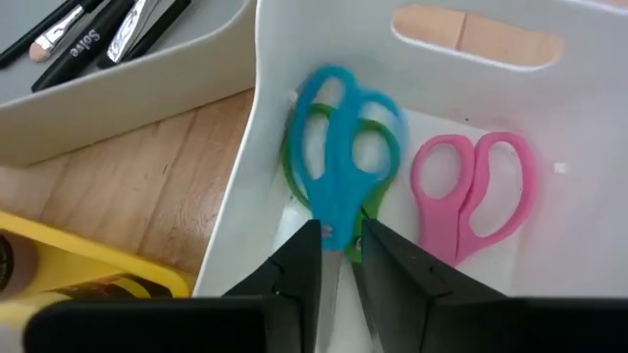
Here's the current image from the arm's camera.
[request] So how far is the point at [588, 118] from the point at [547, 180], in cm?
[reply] Approx. 3.5 centimetres.
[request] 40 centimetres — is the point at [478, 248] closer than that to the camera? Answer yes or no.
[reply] Yes.
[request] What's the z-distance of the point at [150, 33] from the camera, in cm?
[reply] Approx. 16.6 centimetres.
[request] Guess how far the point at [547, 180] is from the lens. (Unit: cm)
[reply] Approx. 14.7 centimetres.
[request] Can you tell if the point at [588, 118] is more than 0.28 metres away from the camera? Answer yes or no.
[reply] No.
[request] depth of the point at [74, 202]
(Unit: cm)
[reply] Approx. 15.9 centimetres.
